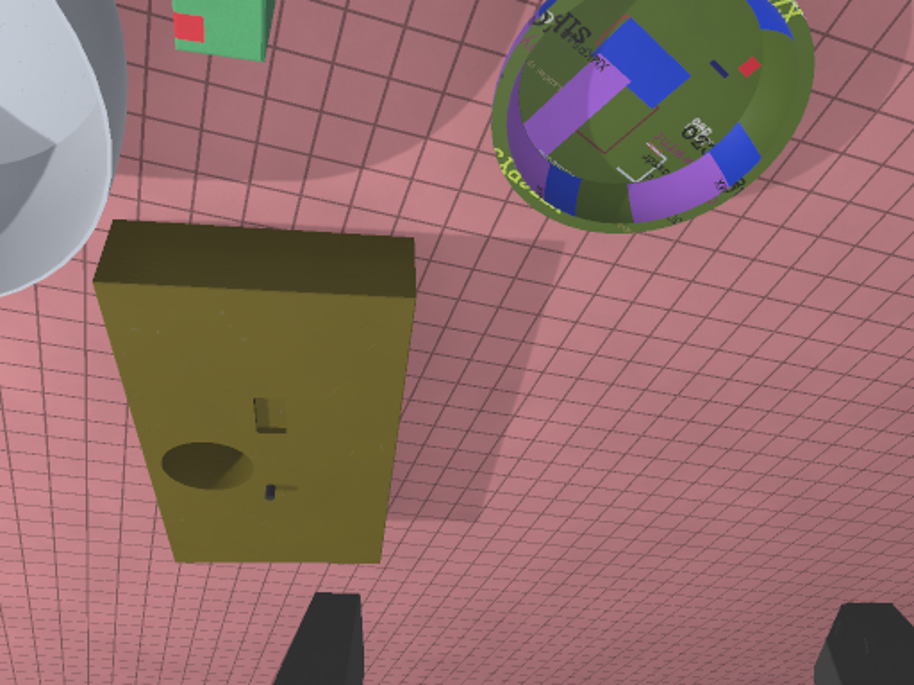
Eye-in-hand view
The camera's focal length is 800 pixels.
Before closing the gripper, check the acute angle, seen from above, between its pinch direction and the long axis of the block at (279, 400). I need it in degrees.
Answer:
84°
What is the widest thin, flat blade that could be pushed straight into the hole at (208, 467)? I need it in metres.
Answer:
0.04 metres
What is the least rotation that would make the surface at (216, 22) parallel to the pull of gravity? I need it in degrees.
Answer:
90°
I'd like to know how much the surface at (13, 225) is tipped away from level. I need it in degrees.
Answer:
79°
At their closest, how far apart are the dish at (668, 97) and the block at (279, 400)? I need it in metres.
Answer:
0.05 metres
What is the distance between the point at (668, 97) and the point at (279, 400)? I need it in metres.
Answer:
0.19 metres
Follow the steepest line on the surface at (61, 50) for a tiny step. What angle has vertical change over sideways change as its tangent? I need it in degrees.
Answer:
0°
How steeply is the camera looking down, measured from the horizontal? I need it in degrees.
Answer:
40°
